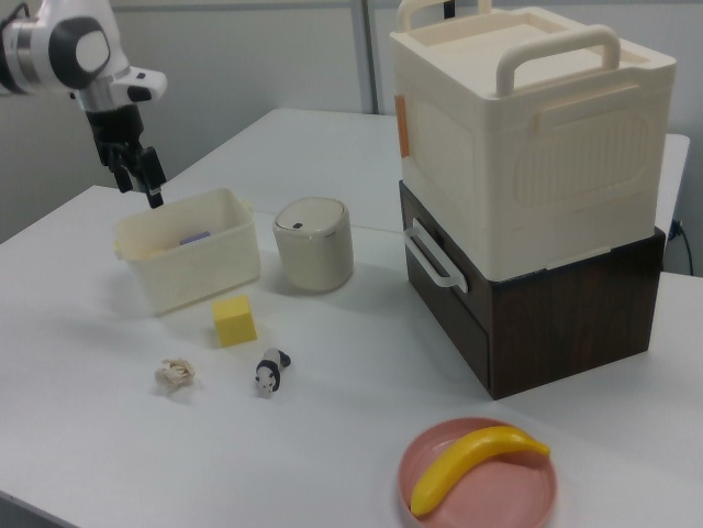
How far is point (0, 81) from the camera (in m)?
0.865
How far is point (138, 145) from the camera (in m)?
1.024
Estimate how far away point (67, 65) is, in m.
0.843
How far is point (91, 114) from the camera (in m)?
0.994
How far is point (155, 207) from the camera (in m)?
1.068
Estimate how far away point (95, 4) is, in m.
0.900
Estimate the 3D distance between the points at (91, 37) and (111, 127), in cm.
15.3
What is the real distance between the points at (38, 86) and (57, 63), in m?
0.052
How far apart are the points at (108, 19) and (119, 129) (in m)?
0.155
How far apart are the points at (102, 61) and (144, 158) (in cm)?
16.0
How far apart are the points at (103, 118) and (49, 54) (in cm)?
16.0
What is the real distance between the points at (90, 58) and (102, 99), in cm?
9.7
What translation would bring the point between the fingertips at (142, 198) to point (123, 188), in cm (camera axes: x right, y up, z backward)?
-3.7, 1.8, -1.8
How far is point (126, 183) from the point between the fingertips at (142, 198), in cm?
4.7
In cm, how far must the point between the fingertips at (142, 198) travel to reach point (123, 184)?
4.7
